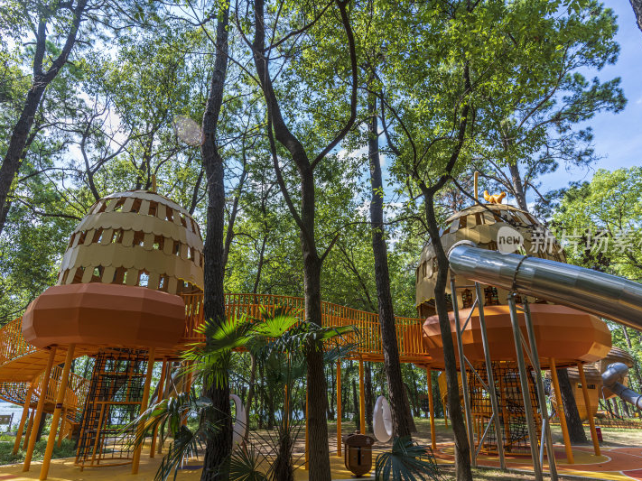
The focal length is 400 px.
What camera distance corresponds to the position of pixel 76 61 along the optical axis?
1708 cm

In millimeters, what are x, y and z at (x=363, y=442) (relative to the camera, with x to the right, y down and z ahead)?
(981, 4642, 9243)

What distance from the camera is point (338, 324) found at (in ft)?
39.7

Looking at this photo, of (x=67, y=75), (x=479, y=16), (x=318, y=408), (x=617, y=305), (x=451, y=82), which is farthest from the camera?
(x=67, y=75)

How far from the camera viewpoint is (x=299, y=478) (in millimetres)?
8868

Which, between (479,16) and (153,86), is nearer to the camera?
(479,16)

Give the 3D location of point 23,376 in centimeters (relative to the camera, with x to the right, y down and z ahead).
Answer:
(-1088, 500, 1524)

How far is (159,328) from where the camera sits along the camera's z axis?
34.2 ft

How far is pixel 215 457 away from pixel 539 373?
5620 millimetres

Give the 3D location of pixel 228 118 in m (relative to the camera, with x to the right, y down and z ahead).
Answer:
(-4.12, -5.48, 18.32)

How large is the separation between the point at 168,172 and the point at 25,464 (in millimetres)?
13129

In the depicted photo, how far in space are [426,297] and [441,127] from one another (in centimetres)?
659

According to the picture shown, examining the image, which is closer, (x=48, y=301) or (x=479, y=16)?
(x=479, y=16)

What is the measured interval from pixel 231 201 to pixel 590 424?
55.3ft

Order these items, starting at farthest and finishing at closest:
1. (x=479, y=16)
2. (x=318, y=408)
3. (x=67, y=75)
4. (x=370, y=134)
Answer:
(x=67, y=75) > (x=370, y=134) > (x=479, y=16) > (x=318, y=408)

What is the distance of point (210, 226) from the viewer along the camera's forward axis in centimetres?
944

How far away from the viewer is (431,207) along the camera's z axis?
28.4 ft

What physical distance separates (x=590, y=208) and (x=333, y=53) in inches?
620

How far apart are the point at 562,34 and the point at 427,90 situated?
2.87m

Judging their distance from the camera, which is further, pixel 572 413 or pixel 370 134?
pixel 572 413

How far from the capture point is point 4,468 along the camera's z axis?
410 inches

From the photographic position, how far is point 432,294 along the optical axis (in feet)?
44.4

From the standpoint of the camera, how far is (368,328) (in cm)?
1406
